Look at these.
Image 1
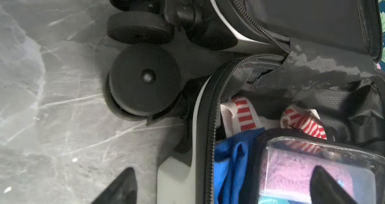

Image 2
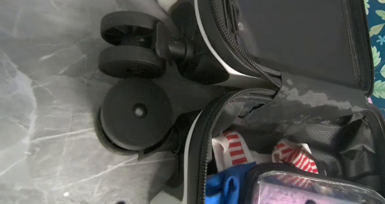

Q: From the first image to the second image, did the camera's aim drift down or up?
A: up
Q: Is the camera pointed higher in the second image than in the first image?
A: yes
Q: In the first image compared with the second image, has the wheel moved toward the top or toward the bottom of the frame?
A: toward the top
